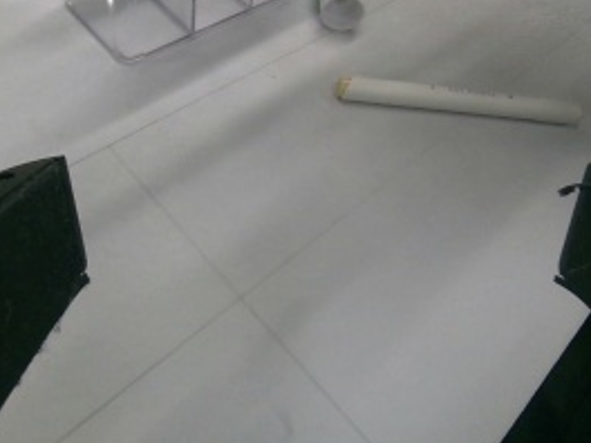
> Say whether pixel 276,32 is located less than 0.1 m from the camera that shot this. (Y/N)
N
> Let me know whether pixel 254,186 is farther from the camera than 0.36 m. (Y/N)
N
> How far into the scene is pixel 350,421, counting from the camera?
About 0.179 m
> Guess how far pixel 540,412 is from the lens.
About 0.204 m
